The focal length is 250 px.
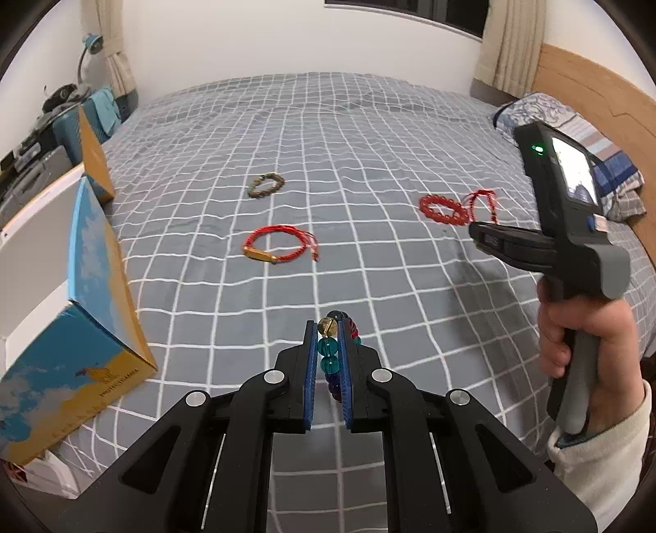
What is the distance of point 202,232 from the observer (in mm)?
291

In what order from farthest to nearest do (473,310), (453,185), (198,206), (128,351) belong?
(453,185) > (198,206) > (473,310) > (128,351)

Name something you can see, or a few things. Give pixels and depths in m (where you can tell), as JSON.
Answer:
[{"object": "blue-and-yellow box", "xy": [88, 328]}, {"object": "checked bedspread", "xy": [369, 135], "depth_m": 0.564}, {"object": "olive bead bracelet", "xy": [267, 184]}, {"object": "multicoloured bead bracelet", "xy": [329, 358]}, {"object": "gold-bar cord bracelet", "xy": [279, 246]}]

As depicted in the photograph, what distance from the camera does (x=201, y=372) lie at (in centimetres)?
18.2

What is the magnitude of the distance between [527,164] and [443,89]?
1280 mm

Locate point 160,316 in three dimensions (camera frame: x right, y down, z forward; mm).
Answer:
(-169, 47, 214)

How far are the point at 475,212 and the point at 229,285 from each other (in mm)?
371

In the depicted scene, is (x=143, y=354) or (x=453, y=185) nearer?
(x=143, y=354)

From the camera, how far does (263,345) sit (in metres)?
0.207

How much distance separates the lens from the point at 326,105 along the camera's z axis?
28.51 inches

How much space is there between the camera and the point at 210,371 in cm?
18.4

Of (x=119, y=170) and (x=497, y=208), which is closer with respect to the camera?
(x=497, y=208)

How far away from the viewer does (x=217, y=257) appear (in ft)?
0.889

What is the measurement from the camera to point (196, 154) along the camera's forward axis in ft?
1.556

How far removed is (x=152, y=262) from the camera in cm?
25.1

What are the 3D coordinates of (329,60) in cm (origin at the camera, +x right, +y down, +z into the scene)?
(1.1, -94.4, 84.9)

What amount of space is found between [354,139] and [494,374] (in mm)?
542

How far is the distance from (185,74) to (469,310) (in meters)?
1.390
